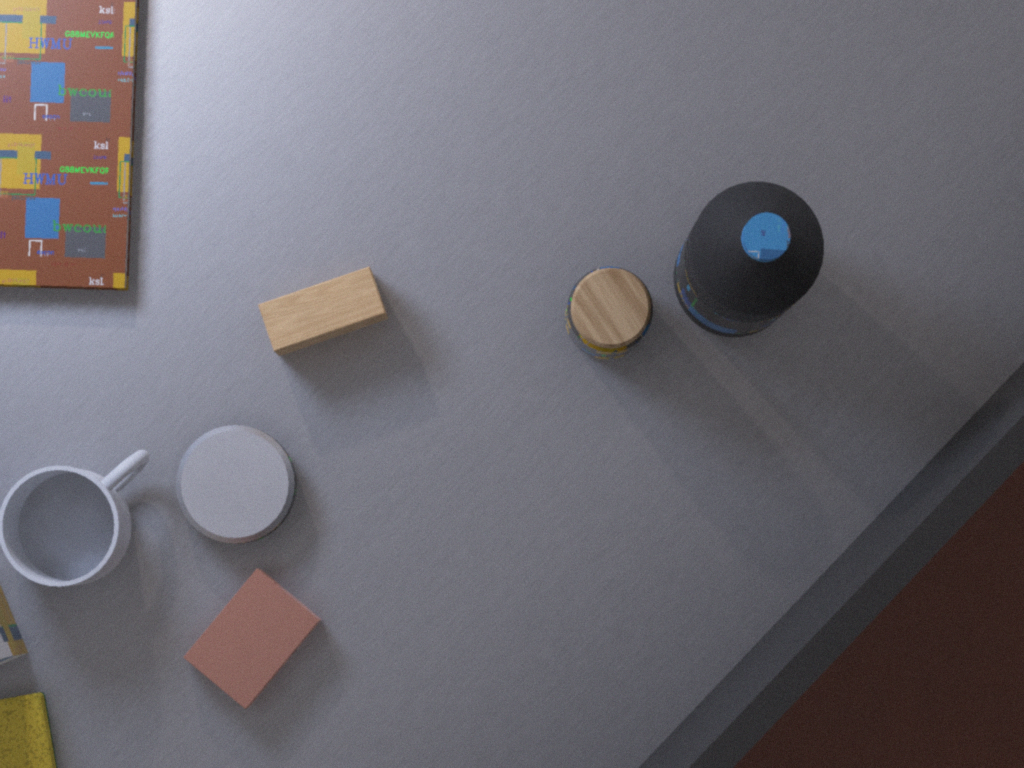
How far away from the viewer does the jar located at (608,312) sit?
about 2.31 m
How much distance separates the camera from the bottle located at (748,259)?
about 2.13 m
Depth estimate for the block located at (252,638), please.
about 2.37 m
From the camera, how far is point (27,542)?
about 2.40 m
